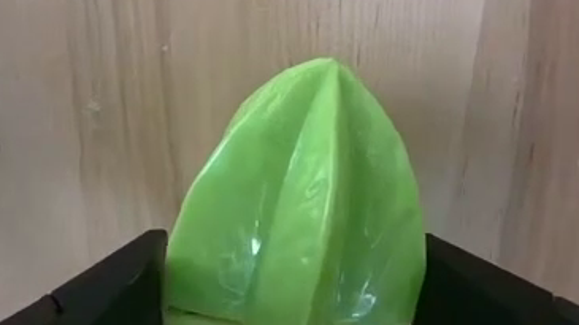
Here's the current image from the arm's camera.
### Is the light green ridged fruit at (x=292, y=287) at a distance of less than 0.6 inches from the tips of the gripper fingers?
No

